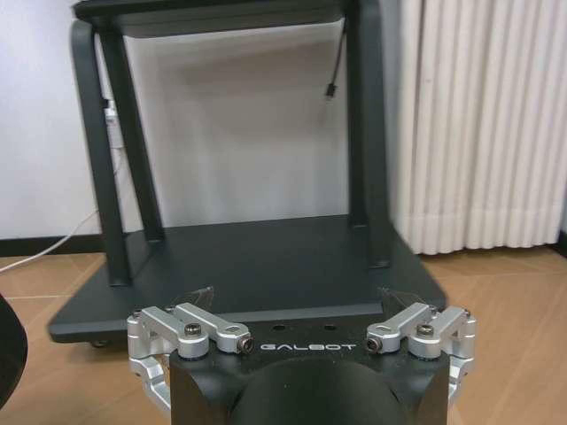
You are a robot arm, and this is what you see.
How far back from the lens is the point at (432, 209)? Approx. 0.804 metres
Find the distance between the point at (107, 176) and the camera. Approx. 0.658 metres
What depth does the camera see the point at (360, 175) at? Approx. 0.823 metres
Tell me how far it is between the point at (432, 209) and the point at (28, 258). Approx. 1.164 metres
Can you tell how far the point at (239, 148) is from the camera? Approx. 0.932 metres
Of the two, the point at (244, 23) and the point at (16, 44), which is closest to the camera? The point at (244, 23)
